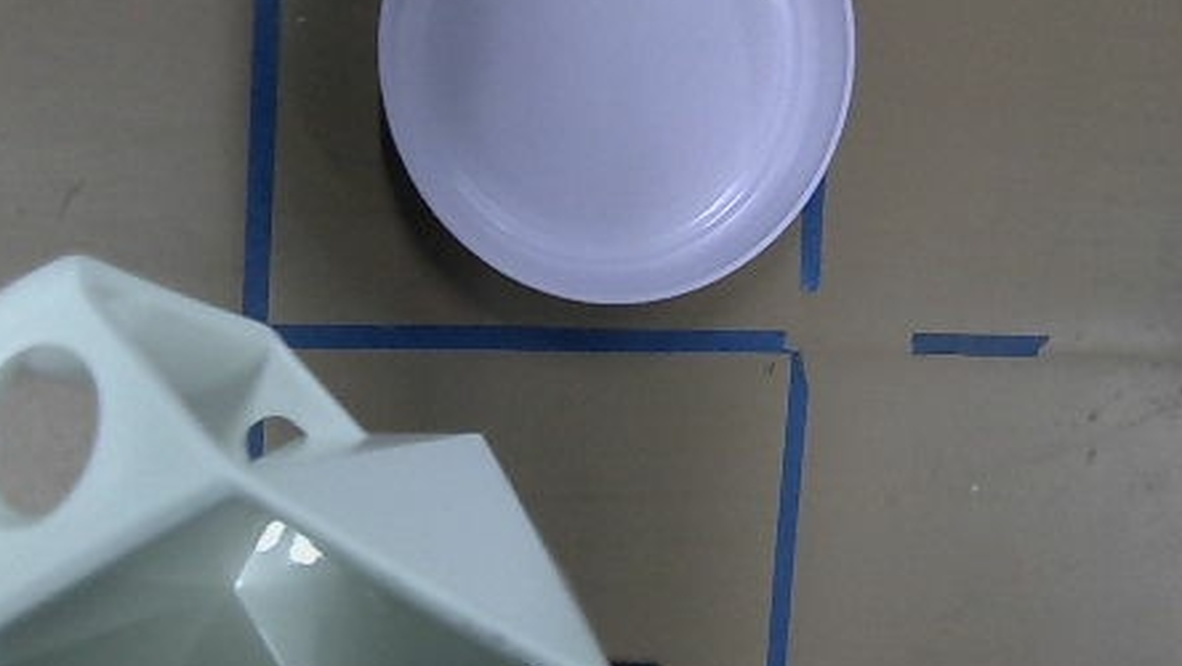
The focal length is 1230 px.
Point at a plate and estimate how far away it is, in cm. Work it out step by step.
Pixel: (616, 38)
Endpoints: (379, 46), (853, 46)
Apparent size = 853 - 379 = 474 px
Real size ≈ 19.7 cm
Depth = focal length · real size / apparent size = 1230 · 19.7 / 474 = 51.1 cm
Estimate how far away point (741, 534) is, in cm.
55.1
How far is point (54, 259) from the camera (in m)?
0.458
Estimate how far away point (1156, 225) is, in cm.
59.1
